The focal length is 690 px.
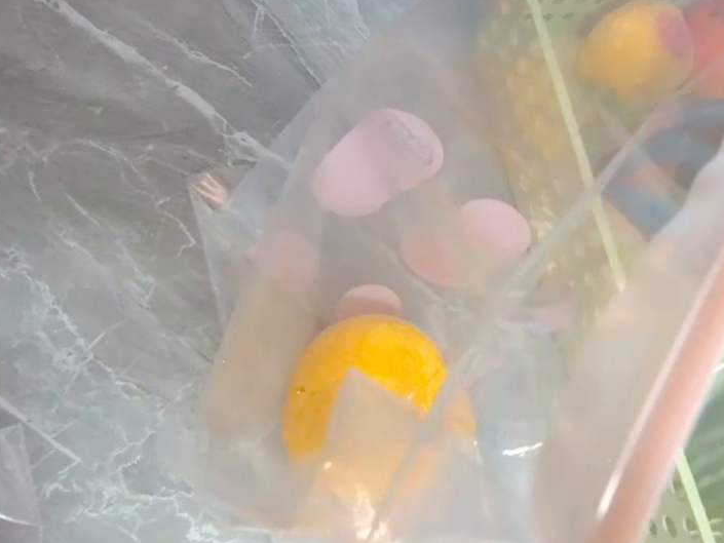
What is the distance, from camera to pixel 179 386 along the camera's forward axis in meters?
0.312

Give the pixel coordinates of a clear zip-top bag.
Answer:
(665, 261)

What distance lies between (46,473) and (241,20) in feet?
0.654

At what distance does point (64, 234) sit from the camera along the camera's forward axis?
0.319 meters

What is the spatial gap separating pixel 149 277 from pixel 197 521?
0.305 ft

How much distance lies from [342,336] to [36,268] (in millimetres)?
116

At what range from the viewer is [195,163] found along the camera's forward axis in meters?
0.337

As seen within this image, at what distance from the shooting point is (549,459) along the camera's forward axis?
0.095m

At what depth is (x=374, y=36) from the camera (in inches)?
14.65

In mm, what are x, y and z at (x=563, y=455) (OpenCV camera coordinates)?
(28, 24, 94)

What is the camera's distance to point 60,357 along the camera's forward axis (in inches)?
12.10

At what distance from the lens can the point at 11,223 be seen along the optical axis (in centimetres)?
31.7

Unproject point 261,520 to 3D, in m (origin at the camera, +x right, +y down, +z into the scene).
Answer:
(-0.034, 0.091, 0.303)

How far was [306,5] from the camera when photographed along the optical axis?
1.213ft

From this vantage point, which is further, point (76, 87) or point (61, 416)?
point (76, 87)

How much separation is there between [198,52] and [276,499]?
0.191 metres

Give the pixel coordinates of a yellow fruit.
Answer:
(367, 408)
